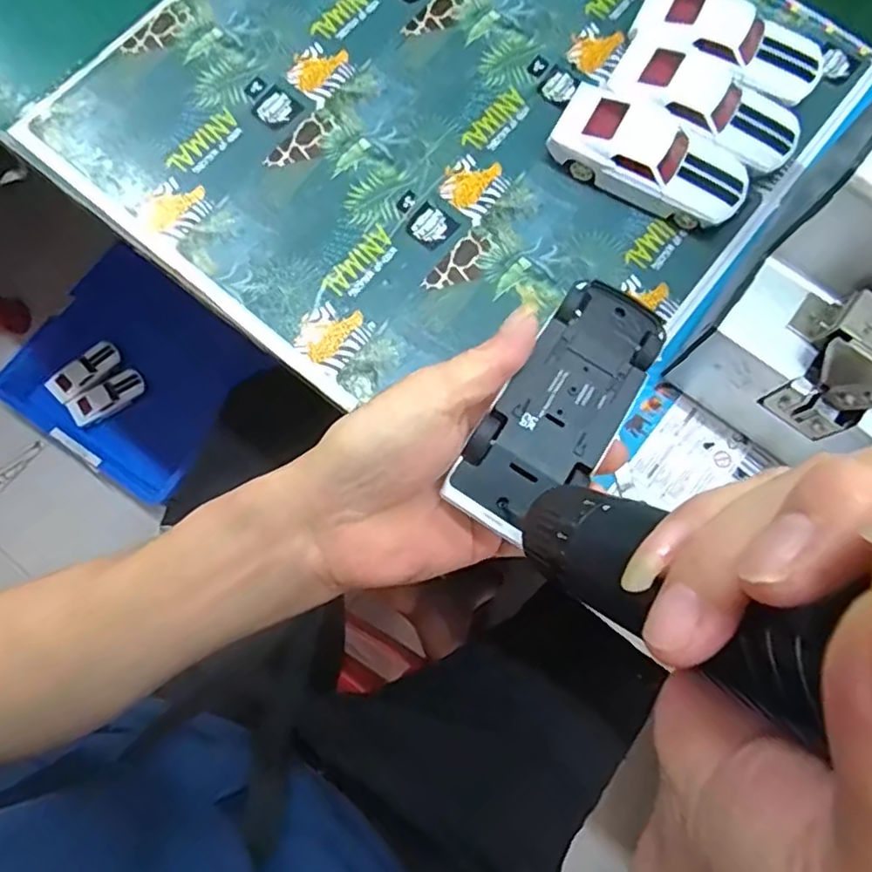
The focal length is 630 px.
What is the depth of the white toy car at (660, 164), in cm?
41.6
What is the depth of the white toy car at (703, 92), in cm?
42.7
